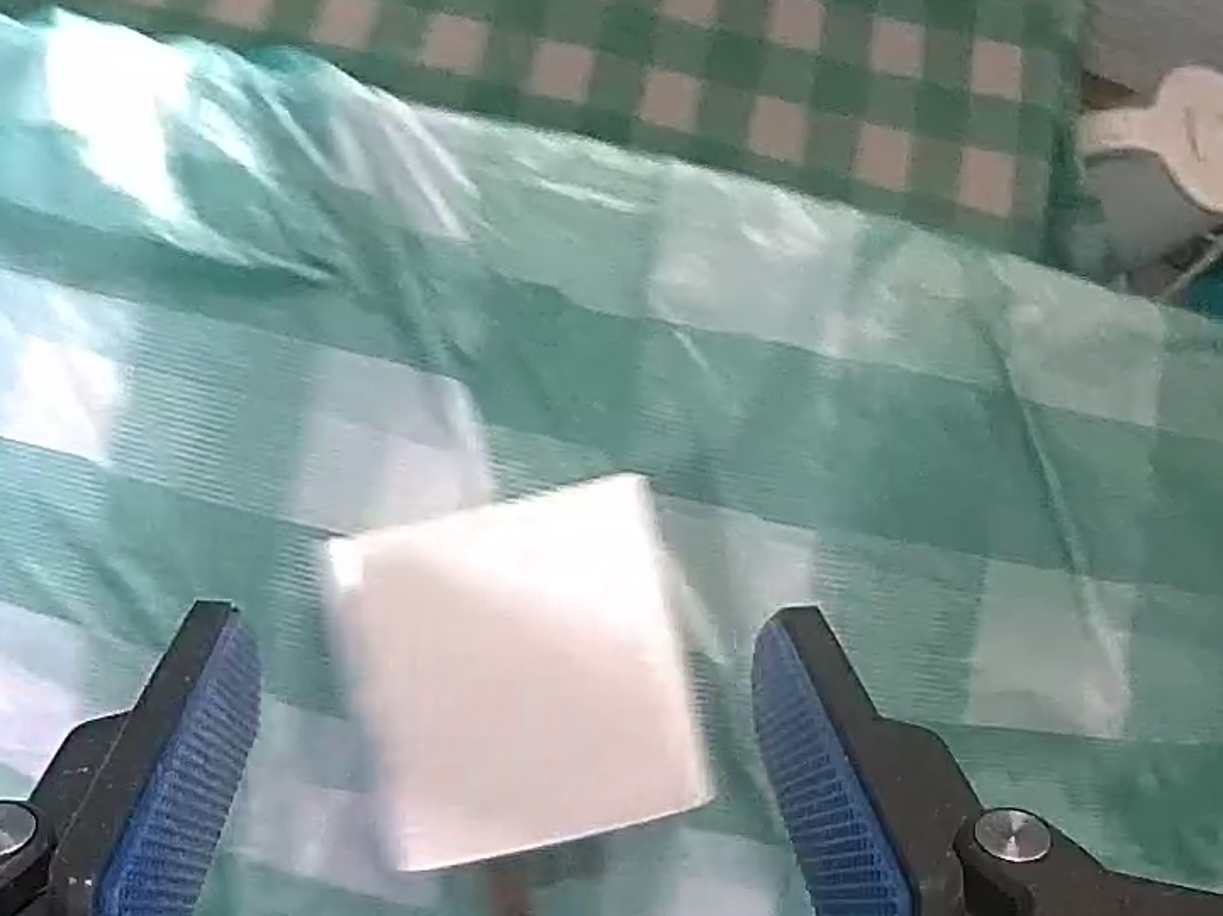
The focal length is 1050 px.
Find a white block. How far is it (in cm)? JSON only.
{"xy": [523, 679], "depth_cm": 14.0}
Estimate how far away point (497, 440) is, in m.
0.172
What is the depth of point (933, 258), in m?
0.177
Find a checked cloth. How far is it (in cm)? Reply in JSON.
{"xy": [887, 458], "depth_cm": 17.1}
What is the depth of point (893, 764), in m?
0.085
